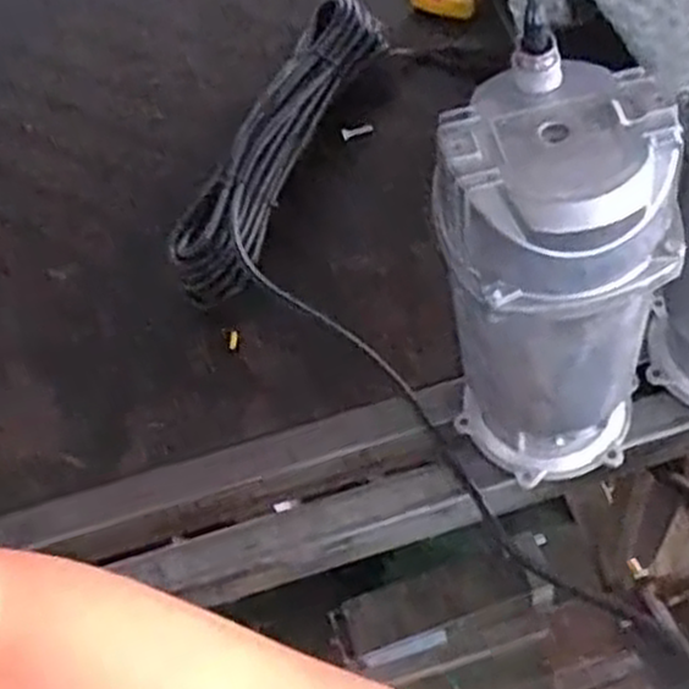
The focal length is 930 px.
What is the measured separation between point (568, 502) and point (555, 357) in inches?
34.45

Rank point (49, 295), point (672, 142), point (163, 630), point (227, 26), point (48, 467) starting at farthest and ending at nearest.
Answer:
1. point (227, 26)
2. point (49, 295)
3. point (48, 467)
4. point (672, 142)
5. point (163, 630)

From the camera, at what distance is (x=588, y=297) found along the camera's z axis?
0.484 metres

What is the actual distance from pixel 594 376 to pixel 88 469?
17.17 inches

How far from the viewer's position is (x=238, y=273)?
2.591 feet

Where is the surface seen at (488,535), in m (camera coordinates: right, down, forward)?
(0.222, 0.294, 1.394)

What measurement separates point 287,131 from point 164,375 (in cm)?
25.2

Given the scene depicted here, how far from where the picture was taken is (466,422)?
2.344ft

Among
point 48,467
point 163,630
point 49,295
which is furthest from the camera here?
point 49,295

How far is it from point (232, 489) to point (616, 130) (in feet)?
1.365

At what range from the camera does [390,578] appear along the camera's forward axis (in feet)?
4.582

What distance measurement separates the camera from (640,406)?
2.297ft

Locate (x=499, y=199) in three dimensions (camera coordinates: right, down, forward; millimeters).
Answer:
(77, -71, 453)

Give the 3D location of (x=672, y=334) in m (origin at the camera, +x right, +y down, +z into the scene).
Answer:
(0.253, -0.008, 0.690)

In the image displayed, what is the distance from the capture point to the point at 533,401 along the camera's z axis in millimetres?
594

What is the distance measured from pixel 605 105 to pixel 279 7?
79.5 centimetres

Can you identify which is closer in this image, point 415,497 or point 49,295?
point 415,497

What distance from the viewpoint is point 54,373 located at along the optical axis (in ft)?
2.715

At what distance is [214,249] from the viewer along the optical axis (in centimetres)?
78.4

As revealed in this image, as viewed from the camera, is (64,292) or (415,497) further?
(64,292)

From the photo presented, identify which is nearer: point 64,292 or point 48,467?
point 48,467

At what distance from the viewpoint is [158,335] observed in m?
0.812

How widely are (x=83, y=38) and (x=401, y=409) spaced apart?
2.726 feet
